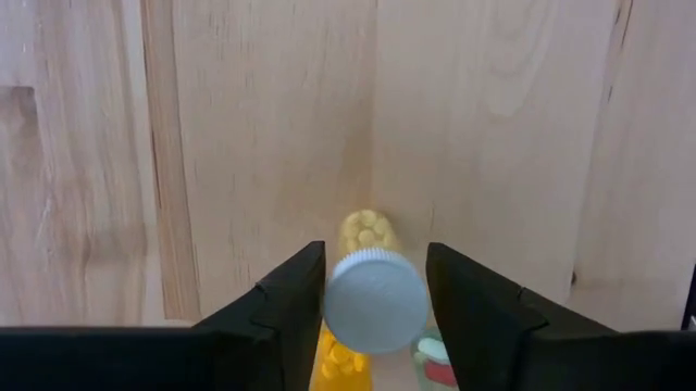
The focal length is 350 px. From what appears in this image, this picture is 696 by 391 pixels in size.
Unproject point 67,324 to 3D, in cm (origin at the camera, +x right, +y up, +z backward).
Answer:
(-12.4, -5.5, -15.3)

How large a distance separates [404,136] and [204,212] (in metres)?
0.09

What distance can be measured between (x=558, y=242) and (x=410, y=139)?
3.04 inches

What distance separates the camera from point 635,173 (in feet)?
0.46

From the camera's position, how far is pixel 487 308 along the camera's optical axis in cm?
6.9

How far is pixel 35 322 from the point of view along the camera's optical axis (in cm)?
15.3

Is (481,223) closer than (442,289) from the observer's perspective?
No

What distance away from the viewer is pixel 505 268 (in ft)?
0.49

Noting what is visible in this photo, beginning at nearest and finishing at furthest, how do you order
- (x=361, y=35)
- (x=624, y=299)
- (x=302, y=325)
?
(x=302, y=325) < (x=361, y=35) < (x=624, y=299)

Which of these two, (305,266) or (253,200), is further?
(253,200)

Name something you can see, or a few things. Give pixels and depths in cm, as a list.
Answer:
- yellow bottle [373, 295]: 8.9 cm
- pale green bottle [436, 360]: 15.0 cm

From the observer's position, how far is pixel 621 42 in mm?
131

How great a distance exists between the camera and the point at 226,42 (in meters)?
0.13

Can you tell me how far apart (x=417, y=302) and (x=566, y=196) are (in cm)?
9.4

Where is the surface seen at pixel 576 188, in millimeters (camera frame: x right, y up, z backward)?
(93, 4, -143)

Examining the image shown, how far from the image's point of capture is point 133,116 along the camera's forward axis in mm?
135

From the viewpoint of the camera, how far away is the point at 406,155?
0.14 meters
